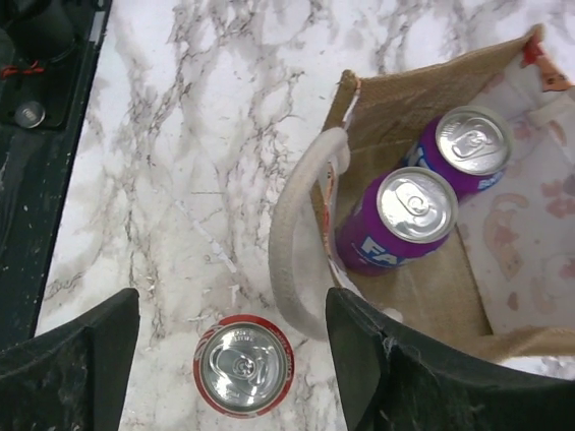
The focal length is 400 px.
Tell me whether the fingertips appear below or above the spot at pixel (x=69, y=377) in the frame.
above

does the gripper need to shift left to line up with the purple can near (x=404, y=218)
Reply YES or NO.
NO

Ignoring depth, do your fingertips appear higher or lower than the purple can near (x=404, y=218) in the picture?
lower

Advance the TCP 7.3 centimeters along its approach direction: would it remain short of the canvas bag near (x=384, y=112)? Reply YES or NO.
YES

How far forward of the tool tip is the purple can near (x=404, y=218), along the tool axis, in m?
0.101 meters

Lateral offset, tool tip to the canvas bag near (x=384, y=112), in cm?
10.8 centimeters right

